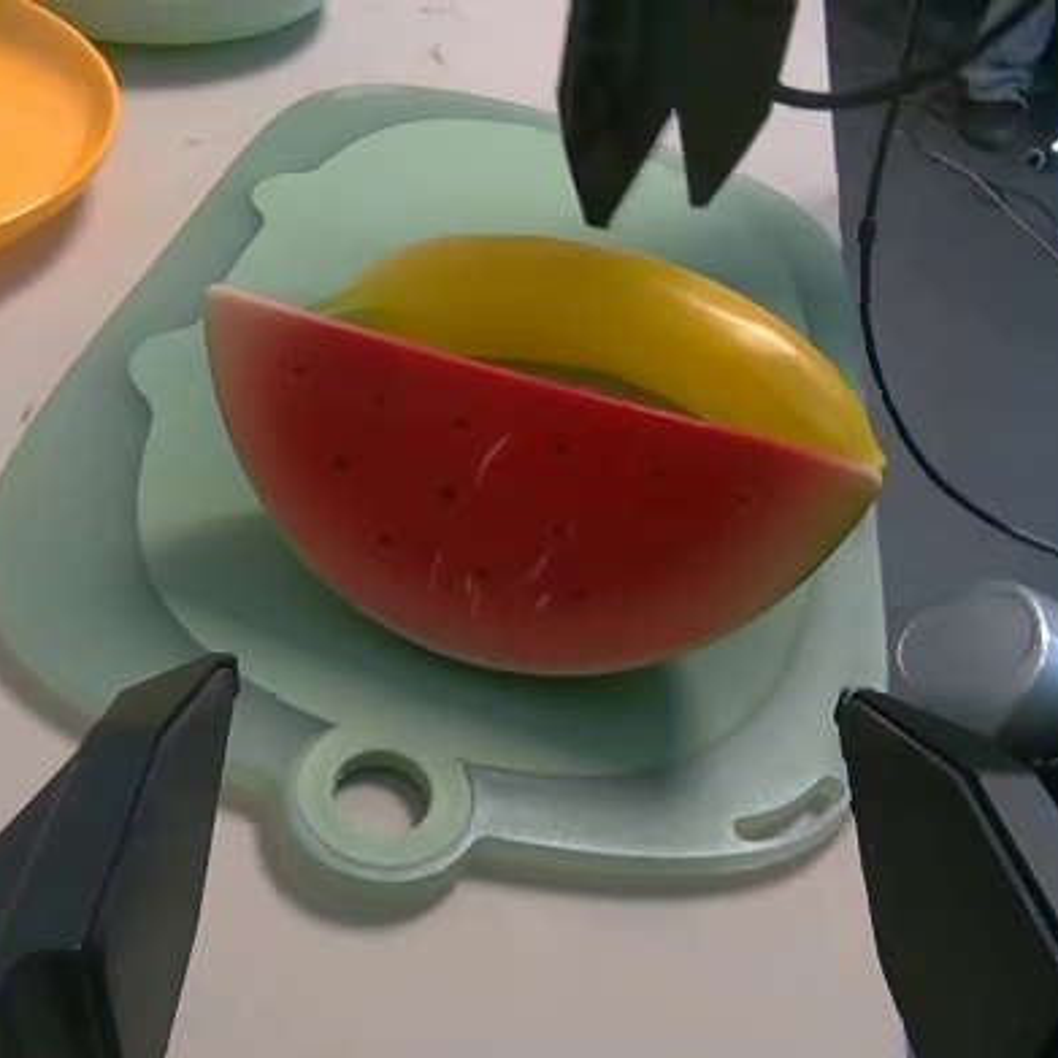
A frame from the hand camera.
The distance between the camera and the watermelon wedge comes out to 19.5 centimeters.
The physical length of the watermelon wedge comes to roughly 10.6 centimeters.
In reality, the watermelon wedge is 5.6 centimeters wide.
